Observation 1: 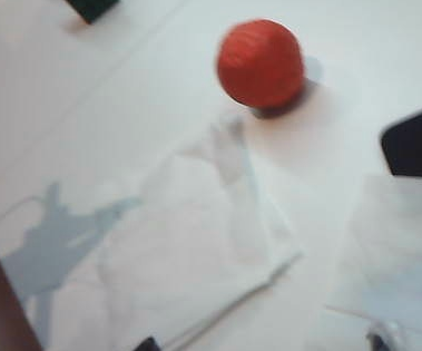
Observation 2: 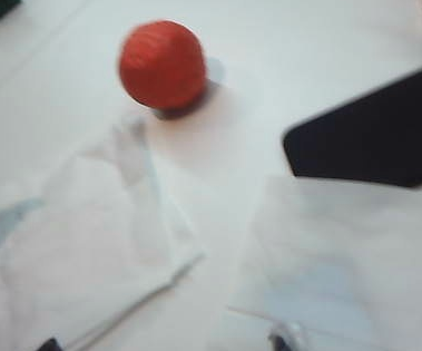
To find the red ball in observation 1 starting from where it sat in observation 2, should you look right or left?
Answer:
Right.
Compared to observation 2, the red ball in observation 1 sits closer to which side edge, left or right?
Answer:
Right.
